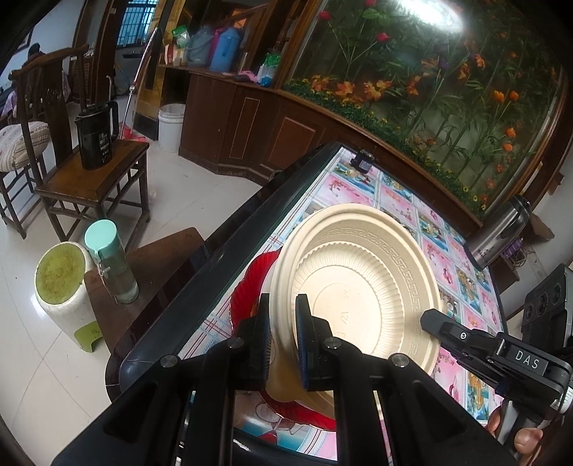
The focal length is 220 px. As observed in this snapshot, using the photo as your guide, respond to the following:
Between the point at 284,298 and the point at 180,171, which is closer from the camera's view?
the point at 284,298

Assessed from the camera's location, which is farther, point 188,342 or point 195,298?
point 195,298

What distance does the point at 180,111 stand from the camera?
4.504 ft

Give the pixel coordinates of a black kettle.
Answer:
(97, 136)

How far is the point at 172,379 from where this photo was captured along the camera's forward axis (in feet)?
0.186

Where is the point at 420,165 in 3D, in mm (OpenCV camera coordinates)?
(864, -494, 1141)

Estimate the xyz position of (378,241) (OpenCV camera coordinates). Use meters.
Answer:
(0.076, -0.002, 0.165)

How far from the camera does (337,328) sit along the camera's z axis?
6.05 inches

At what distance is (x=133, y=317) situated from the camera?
1.202 feet

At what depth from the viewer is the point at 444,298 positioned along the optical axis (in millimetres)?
358

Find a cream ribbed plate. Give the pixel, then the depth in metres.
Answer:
[362, 283], 0.172 metres

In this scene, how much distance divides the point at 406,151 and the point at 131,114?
2333mm

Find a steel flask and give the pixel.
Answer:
(501, 233)

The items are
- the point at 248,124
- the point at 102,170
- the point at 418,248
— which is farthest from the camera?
the point at 248,124

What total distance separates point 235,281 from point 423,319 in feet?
0.620

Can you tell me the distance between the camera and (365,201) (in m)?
0.474

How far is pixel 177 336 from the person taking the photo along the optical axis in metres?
0.173

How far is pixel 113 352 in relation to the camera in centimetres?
14.6

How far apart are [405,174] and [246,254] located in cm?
130.6

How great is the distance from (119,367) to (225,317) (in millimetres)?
123

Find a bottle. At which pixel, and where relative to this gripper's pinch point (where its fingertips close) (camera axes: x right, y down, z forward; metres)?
(115, 265), offset (-0.284, 0.003, 0.161)
